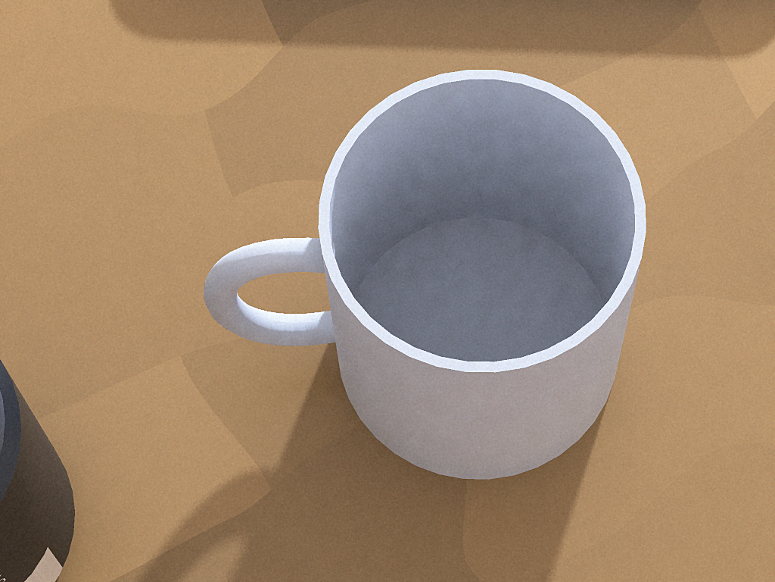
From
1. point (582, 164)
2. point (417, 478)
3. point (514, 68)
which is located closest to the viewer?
point (582, 164)

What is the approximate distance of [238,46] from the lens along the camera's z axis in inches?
28.92

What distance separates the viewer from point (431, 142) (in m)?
0.65

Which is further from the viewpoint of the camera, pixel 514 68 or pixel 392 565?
pixel 514 68

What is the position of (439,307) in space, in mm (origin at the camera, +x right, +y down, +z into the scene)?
(17, 5, 695)

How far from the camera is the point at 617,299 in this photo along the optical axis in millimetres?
586

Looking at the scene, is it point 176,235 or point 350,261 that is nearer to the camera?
point 350,261

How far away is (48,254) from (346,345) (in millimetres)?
131

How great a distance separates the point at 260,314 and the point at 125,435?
2.55 inches

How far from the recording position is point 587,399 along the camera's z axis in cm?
64.5

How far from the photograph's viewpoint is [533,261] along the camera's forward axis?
0.70 meters

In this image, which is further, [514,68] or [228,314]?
[514,68]

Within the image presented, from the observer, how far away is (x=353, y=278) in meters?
0.68

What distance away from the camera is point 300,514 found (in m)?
0.68

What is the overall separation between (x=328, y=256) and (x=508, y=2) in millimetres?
179

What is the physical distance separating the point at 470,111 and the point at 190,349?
0.13 metres

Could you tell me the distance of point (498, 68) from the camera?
2.392 feet

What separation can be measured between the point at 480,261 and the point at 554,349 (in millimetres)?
122

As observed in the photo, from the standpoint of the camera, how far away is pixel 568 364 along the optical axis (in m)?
0.59

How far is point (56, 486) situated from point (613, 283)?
0.18 m

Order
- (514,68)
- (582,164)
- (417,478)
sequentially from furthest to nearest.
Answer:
(514,68), (417,478), (582,164)

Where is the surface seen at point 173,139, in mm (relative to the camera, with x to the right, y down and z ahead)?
(-72, -51, 723)

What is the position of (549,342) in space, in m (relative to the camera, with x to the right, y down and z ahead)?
(0.052, 0.016, 0.690)
